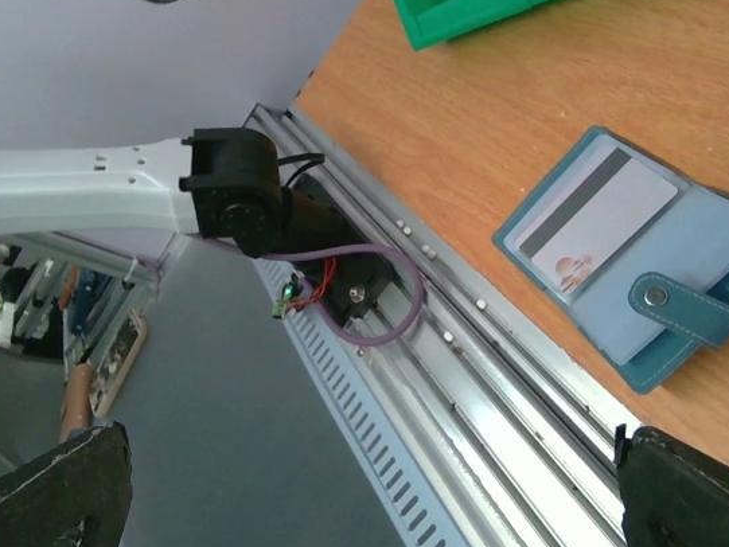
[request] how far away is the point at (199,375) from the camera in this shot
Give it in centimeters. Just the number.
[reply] 60.9
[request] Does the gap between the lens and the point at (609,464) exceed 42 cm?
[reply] No
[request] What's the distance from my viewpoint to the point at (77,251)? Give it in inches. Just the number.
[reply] 28.3
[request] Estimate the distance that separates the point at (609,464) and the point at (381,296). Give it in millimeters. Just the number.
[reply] 217
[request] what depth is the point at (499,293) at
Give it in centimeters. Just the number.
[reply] 36.6
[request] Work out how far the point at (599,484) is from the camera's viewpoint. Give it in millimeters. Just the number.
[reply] 284
